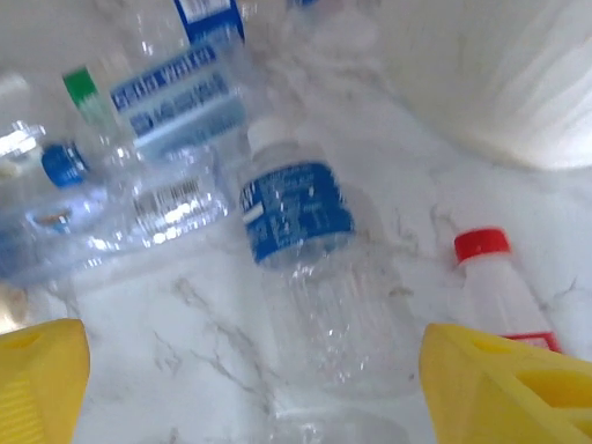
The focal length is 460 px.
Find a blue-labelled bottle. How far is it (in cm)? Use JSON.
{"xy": [301, 224], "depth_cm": 25.1}
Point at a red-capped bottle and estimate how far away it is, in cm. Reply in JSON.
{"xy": [495, 288], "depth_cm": 25.8}
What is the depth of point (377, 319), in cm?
28.7
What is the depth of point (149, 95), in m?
0.299
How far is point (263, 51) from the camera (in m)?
0.367
